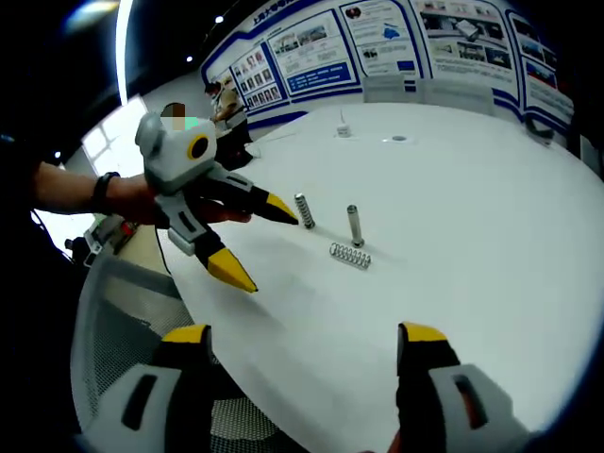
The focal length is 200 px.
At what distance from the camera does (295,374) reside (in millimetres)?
154

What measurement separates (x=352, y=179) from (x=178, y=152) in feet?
0.98

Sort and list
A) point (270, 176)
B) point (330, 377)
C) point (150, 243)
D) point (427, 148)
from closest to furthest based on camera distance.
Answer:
1. point (330, 377)
2. point (427, 148)
3. point (270, 176)
4. point (150, 243)

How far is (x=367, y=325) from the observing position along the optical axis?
6.71 inches

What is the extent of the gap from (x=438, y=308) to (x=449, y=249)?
79mm

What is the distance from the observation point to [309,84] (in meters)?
2.11

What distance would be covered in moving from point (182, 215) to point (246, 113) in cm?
402.3

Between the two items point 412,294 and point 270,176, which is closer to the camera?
point 412,294

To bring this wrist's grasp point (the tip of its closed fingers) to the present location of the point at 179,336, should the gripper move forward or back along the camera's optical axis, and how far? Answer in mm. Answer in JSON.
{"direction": "back", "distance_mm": 44}

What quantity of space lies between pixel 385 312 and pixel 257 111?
12.613 ft

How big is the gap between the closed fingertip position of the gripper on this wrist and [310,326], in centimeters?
7.1

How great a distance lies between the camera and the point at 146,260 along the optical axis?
6.557 feet

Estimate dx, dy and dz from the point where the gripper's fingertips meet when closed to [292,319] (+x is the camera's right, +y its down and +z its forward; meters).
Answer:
(-0.018, 0.031, 0.074)

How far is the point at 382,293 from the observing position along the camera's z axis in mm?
189

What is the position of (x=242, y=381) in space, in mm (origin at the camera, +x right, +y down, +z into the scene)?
(-66, 154, 156)

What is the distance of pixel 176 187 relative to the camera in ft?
0.53

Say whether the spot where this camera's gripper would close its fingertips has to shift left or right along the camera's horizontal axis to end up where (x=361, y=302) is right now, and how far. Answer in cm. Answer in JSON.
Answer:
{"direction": "right", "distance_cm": 5.4}

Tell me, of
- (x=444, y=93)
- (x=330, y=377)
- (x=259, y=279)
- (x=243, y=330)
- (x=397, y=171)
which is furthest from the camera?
(x=444, y=93)

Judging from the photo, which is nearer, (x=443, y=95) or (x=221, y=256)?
(x=221, y=256)

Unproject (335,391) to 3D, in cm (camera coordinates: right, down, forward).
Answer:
(2.6, 13.8, 13.2)

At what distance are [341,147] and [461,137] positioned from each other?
0.36m

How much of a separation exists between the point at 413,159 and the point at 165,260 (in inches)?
23.34

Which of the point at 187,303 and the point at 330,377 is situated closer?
the point at 330,377

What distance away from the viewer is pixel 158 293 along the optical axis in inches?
11.43

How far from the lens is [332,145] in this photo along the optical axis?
51.9 cm

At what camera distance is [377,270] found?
21.1 cm

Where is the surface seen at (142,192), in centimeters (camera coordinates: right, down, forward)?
(-17.2, -4.3, 15.5)
